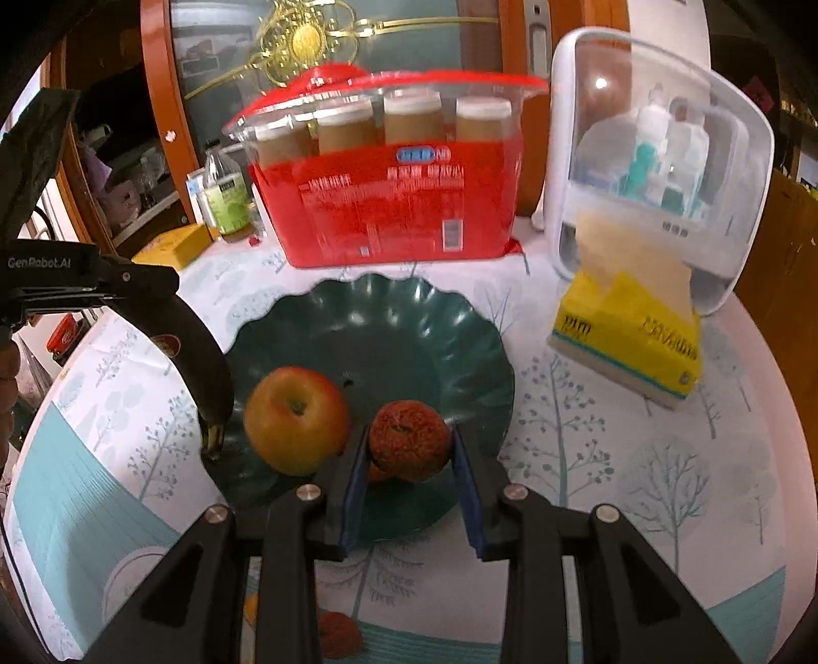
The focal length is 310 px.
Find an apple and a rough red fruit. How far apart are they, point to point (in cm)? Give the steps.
Apple: pixel (295, 419), depth ≈ 16.1 cm
Rough red fruit: pixel (410, 441), depth ≈ 10.2 cm
Gap in the image plane ≈ 6.3 cm
Depth gap = 16.1 - 10.2 = 5.9 cm
Distance = sqrt(gap in the image plane^2 + depth gap^2) = sqrt(6.3^2 + 5.9^2) = 8.6 cm
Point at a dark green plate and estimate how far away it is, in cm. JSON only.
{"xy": [460, 327], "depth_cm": 25.4}
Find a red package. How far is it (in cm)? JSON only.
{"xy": [399, 205], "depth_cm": 29.3}
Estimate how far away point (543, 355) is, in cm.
24.7
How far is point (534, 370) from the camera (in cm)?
23.8
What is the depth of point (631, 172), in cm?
26.1
